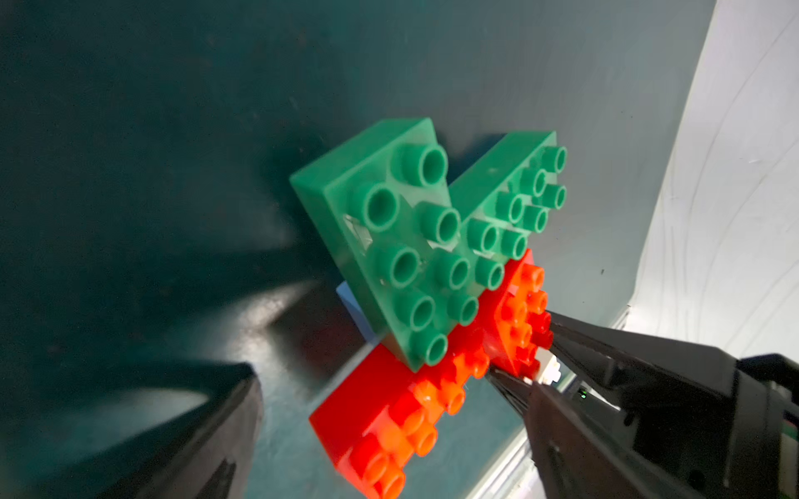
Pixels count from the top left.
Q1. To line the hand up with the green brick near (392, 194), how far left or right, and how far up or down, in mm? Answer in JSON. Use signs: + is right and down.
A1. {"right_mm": -1, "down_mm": -68}

